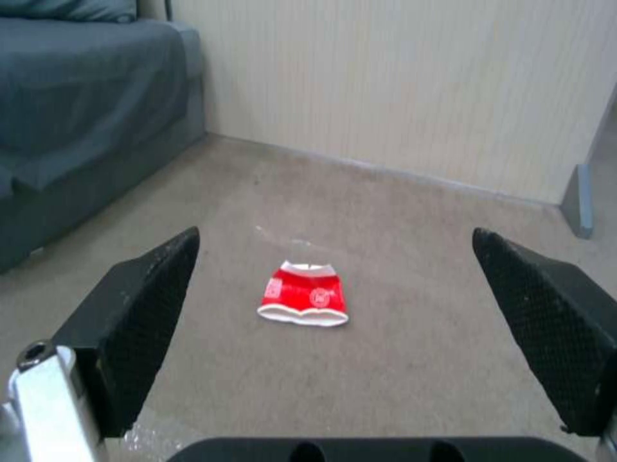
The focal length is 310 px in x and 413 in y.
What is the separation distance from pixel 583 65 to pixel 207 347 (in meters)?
1.059

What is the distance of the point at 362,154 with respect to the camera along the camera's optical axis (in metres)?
1.110

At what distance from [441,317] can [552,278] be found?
57.1 centimetres

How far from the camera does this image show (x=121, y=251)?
0.708 meters

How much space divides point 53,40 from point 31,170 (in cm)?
24.1

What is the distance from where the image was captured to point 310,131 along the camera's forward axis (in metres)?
1.131

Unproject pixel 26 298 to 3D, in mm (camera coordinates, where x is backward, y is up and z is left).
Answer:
(-587, -95, 535)

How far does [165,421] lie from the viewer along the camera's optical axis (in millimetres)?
441

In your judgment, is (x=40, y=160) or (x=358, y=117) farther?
(x=358, y=117)

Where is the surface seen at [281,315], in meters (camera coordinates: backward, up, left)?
(-0.587, -0.118, 0.054)

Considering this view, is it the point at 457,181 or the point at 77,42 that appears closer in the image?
the point at 77,42

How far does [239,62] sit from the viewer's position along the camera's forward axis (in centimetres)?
110.7

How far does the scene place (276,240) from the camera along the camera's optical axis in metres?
0.768

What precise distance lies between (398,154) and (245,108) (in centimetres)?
57.2

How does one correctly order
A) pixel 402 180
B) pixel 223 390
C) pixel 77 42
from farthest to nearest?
pixel 402 180
pixel 77 42
pixel 223 390

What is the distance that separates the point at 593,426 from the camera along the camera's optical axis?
0.075m

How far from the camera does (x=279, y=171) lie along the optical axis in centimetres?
104.0

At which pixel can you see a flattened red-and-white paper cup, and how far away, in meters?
(304, 301), 0.603 meters
